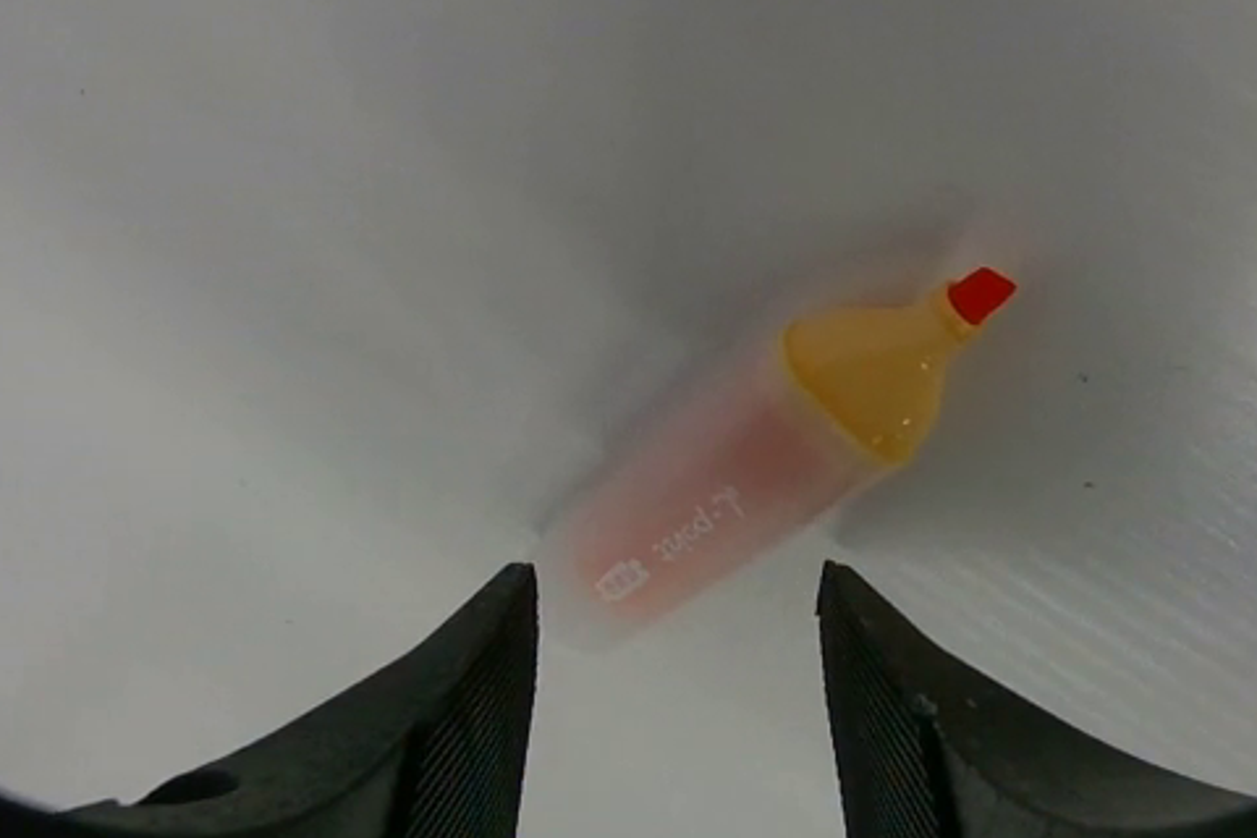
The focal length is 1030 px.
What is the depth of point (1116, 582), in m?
0.140
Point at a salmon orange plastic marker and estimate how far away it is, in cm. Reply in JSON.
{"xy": [831, 409], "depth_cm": 12.9}
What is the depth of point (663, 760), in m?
0.215
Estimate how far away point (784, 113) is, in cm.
12.1
